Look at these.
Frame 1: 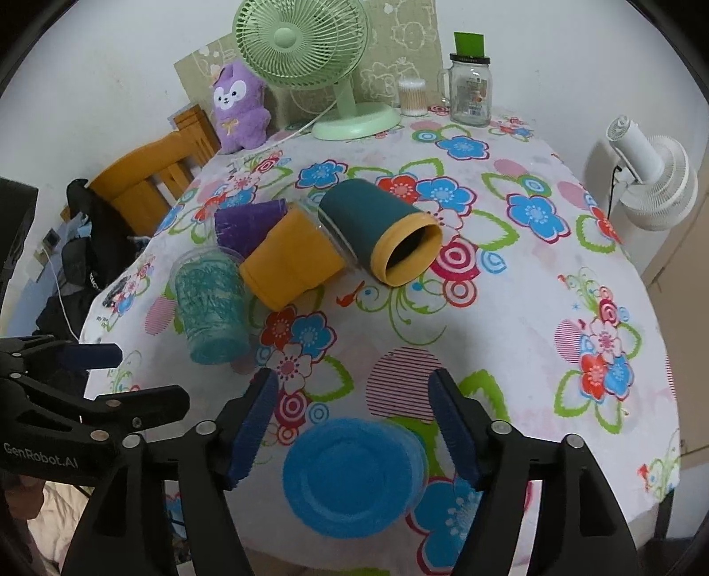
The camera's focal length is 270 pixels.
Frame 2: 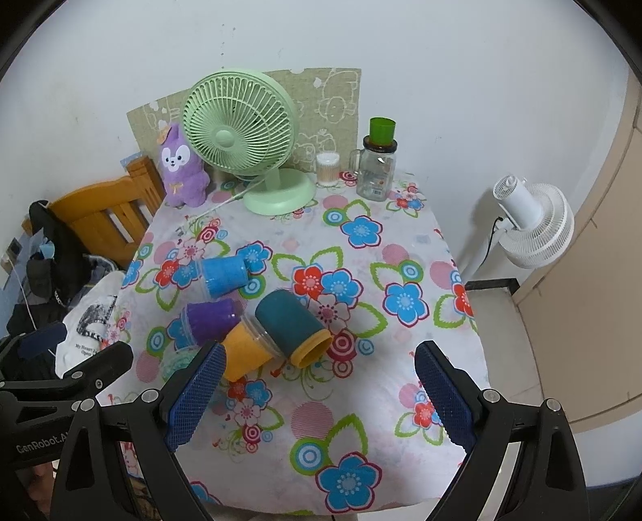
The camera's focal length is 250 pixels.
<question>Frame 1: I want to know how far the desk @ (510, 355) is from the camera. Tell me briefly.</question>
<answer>About 7.0 in from the camera.</answer>
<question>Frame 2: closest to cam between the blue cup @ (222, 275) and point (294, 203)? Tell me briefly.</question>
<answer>Pretty sure it's the blue cup @ (222, 275).</answer>
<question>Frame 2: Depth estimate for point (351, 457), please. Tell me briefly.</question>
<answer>The camera is 9.9 in from point (351, 457).</answer>
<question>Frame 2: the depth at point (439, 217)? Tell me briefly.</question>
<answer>Depth: 31.2 in.</answer>
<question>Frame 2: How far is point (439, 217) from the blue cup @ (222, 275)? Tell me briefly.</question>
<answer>That's roughly 28.5 in.</answer>
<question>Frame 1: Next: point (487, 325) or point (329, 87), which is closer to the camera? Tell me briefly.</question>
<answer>Going with point (487, 325).</answer>
